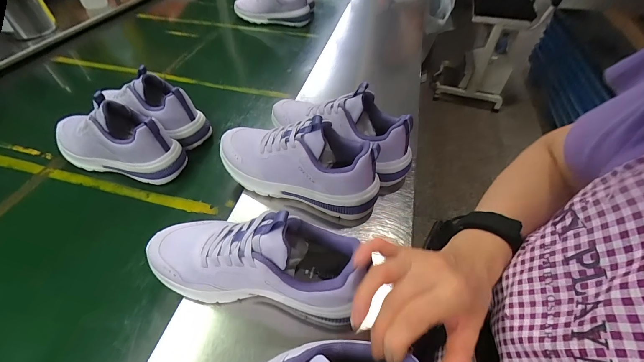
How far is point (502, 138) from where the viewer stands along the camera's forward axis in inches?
68.75

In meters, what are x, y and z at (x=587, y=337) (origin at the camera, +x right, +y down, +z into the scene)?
(0.163, 0.096, 0.174)

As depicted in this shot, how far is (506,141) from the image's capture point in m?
1.738

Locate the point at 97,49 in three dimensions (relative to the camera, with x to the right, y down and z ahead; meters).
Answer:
(-0.883, -0.516, 1.123)

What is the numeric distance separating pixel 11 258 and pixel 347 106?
516mm

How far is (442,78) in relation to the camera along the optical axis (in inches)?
73.38

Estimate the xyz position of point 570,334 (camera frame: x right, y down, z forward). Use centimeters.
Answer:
(16.1, 10.0, 18.5)

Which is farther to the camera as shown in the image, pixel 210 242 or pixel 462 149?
pixel 462 149

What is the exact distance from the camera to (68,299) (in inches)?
14.46

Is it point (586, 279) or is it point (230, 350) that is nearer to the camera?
point (586, 279)

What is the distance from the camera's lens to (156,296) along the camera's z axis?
372 millimetres

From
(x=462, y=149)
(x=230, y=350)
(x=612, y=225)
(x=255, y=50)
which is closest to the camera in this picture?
(x=612, y=225)

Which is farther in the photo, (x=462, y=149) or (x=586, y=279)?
(x=462, y=149)

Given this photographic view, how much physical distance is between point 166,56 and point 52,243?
1.209 m

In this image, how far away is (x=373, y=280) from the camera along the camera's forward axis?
0.222 metres

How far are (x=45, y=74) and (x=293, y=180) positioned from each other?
1043mm

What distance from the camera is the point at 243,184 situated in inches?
17.56

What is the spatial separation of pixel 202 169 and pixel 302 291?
394mm

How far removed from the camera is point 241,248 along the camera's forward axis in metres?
0.273

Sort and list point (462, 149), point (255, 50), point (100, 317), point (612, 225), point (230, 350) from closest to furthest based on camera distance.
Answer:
1. point (612, 225)
2. point (230, 350)
3. point (100, 317)
4. point (255, 50)
5. point (462, 149)

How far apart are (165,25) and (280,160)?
1.070m

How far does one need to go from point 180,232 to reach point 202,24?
989 millimetres

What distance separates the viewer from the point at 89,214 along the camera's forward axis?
451 mm
